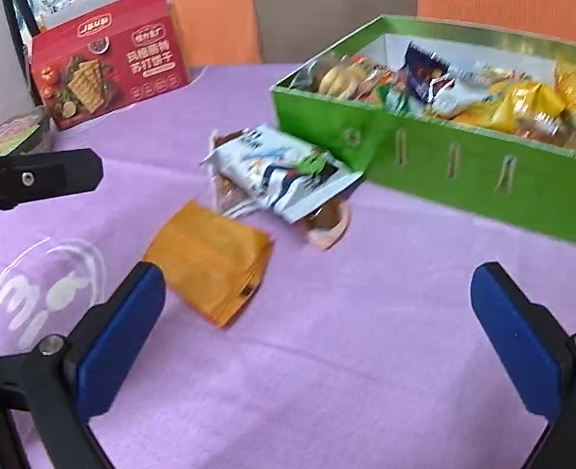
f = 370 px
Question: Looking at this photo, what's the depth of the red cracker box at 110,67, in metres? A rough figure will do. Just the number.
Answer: 0.43

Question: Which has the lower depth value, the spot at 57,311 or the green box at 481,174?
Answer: green box at 481,174

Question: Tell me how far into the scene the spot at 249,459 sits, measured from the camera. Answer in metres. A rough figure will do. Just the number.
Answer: 0.16

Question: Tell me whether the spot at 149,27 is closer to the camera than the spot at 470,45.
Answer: No

